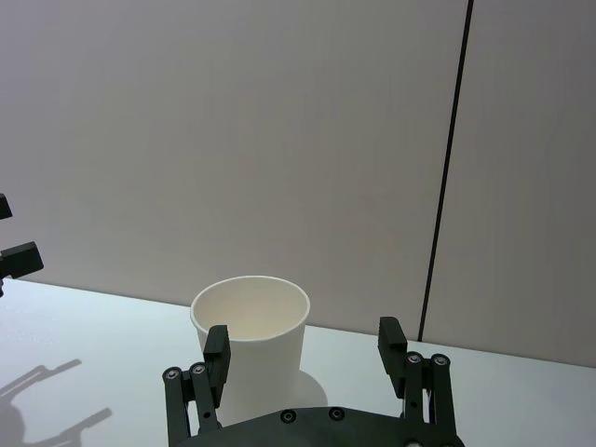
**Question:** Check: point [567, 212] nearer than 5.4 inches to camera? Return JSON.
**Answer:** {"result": false}

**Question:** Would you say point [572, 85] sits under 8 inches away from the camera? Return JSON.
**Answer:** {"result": false}

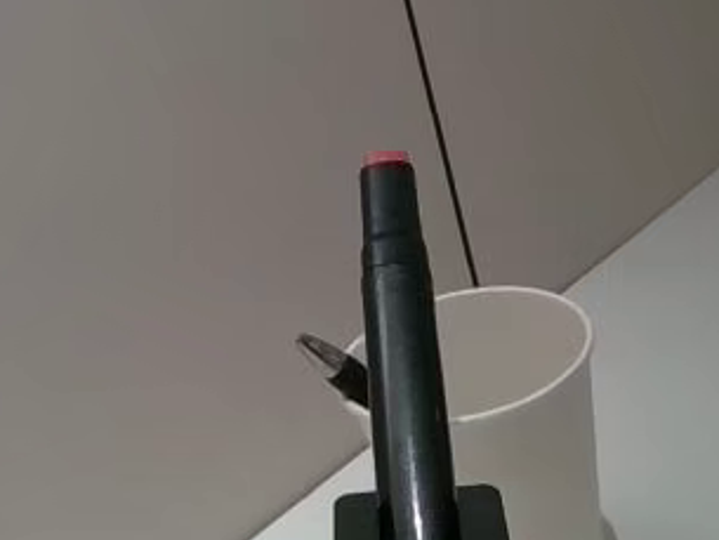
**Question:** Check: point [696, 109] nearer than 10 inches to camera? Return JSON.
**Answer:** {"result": false}

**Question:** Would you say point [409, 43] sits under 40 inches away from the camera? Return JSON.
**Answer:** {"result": true}

